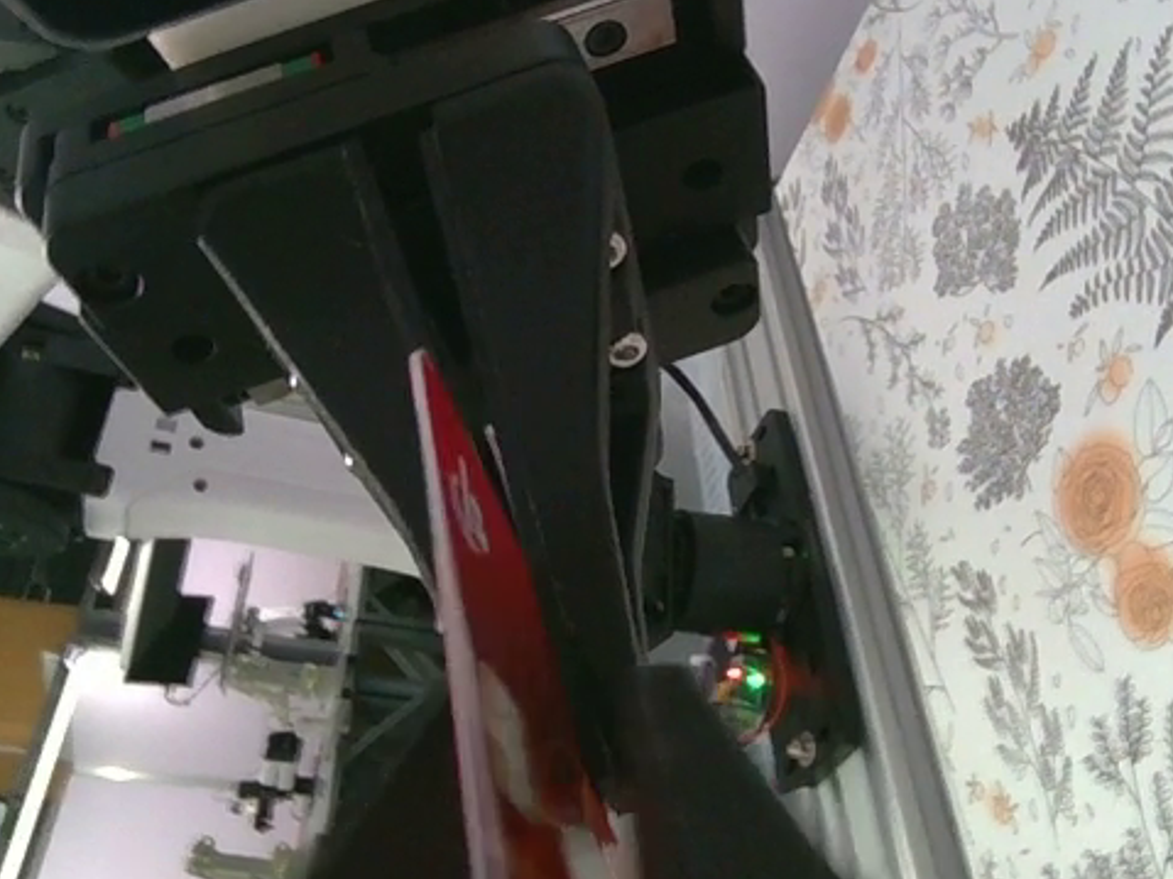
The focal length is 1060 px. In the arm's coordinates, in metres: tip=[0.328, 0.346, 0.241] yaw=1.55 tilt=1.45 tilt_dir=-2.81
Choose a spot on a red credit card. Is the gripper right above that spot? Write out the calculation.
Red credit card: at (505, 650)
Going straight down, the gripper lands at: (588, 716)
Gap right in the picture ≈ 0.009 m, after correcting for the viewing angle (in raw pixels, the point is left of the landing spot)
Gap up in the picture ≈ 0.001 m
Picture right, in the arm's axes = (cos(yaw), sin(yaw)) = (cos(1.55), sin(1.55)) = (0.021, 1.000)
Picture up, in the arm's axes = (-sin(yaw), cos(yaw)) = (-1.000, 0.021)
Move = gap right · picture right + gap up · picture up = 0.009 · (0.021, 1.000) + 0.001 · (-1.000, 0.021) = (-0.001, 0.009) m
New position = tip + move = (0.328, 0.346) + (-0.001, 0.009) = (0.327, 0.355) m
Length of the move = √((-0.001)² + 0.009²) = 0.009 m
Lined up (within 0.02 m)? 0.009 < 0.02, so yes
